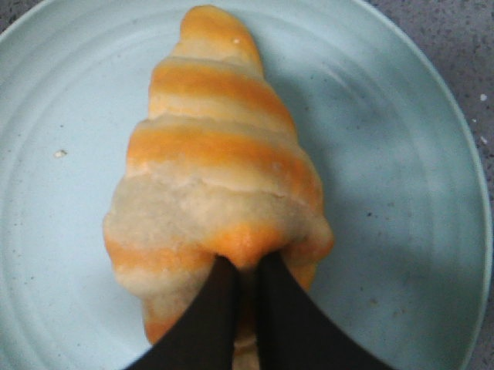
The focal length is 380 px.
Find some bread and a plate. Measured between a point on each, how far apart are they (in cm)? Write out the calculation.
Bread: pixel (220, 180), depth ≈ 11.0 cm
Plate: pixel (402, 281), depth ≈ 14.6 cm
Offset across the image ≈ 7.8 cm
Depth offset = 14.6 - 11.0 = 3.6 cm
Straight-line distance = sqrt(offset across the image^2 + depth offset^2) = sqrt(7.8^2 + 3.6^2) = 8.6 cm
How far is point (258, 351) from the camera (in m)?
0.10
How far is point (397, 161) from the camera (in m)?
0.15
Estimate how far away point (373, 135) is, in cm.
15.7
